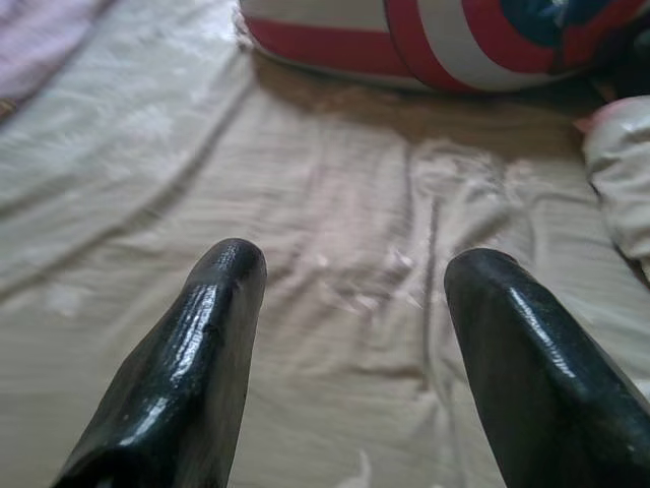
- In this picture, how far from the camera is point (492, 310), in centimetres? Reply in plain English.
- Measured from the camera, point (492, 310) is 8.0 cm away.
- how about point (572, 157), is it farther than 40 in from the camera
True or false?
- false
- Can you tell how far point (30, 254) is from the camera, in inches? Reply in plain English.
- Point (30, 254) sits 15.6 in from the camera.
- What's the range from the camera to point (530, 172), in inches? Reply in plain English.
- The depth of point (530, 172) is 22.4 in.
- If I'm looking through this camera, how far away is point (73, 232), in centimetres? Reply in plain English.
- The range from the camera to point (73, 232) is 42.0 cm.
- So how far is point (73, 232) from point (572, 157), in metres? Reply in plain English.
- The distance from point (73, 232) to point (572, 157) is 0.647 m.
